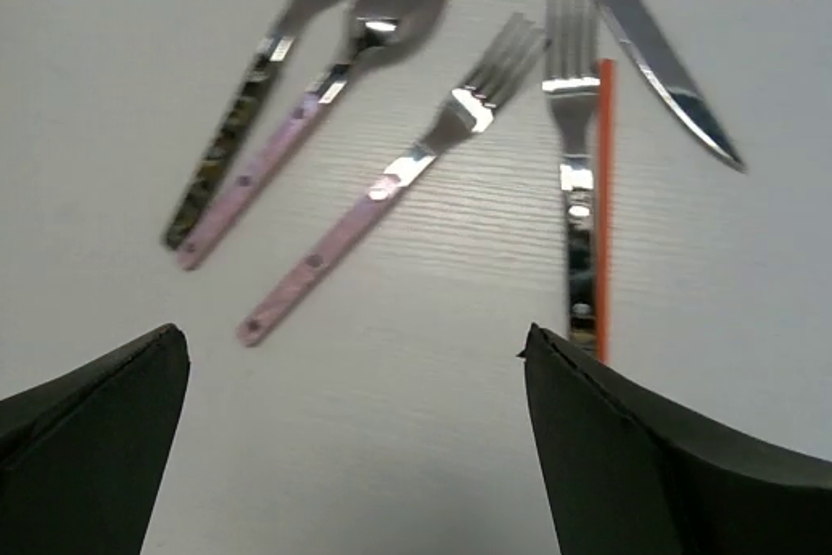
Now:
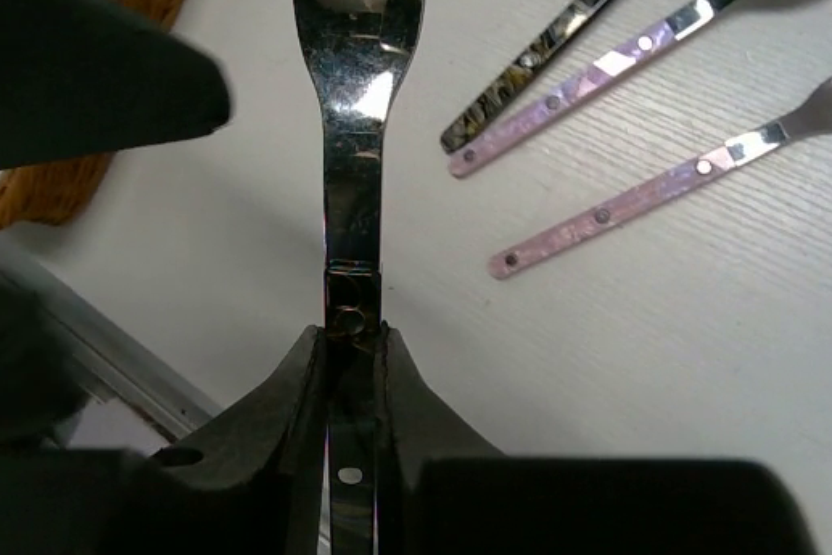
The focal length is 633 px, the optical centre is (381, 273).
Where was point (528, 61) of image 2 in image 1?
[217, 153]
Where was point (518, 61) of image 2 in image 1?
[209, 156]
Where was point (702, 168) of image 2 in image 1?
[376, 195]
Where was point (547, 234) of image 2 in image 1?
[276, 291]
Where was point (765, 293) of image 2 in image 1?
[463, 280]
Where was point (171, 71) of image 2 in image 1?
moved
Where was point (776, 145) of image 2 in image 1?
[427, 162]
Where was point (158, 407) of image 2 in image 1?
out of view
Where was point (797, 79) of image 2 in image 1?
[424, 108]
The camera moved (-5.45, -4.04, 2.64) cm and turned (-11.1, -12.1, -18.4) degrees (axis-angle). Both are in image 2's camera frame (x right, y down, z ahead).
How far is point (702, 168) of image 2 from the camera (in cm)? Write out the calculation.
In image 1: (376, 195)
Lens distortion: small
With the camera's turn undone = (376, 195) rotated by (11.1, 12.1, 18.4) degrees = (560, 89)
Parallax in x = 560 - 702 = -142 px
Pixels from centre = 560 - 381 = 179 px
Depth = (focal length * move right - pixels from centre * move ahead) / parallax = (633 * (-5.45) - 179 * 2.64) / (-142) = (-3449.85 - 472.56) / (-142) = -3922.41 / (-142) = 27.6 cm
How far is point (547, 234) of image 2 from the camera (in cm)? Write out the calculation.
In image 1: (276, 291)
Lens distortion: small
With the camera's turn undone = (276, 291) rotated by (11.1, 12.1, 18.4) degrees = (428, 157)
Parallax in x = 428 - 547 = -119 px
Pixels from centre = 428 - 381 = 47 px
Depth = (focal length * move right - pixels from centre * move ahead) / parallax = (633 * (-5.45) - 47 * 2.64) / (-119) = (-3449.85 - 124.08) / (-119) = -3573.93 / (-119) = 30.0 cm
